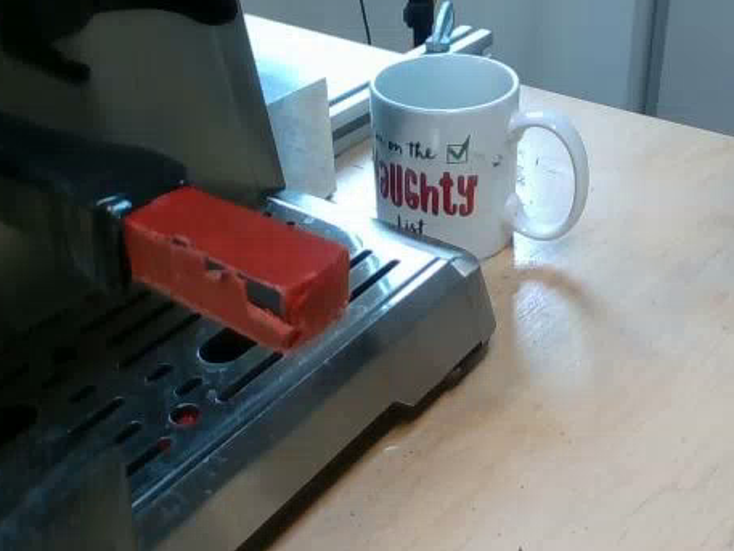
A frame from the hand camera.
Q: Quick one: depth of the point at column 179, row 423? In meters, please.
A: 0.364 meters.
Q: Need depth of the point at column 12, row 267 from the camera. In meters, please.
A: 0.405 meters.
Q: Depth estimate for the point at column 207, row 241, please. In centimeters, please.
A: 19.9 centimeters.
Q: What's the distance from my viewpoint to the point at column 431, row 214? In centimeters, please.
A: 52.5 centimeters.
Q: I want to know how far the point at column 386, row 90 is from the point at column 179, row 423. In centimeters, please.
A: 25.0 centimeters.
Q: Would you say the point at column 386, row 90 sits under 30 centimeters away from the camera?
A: Nope.
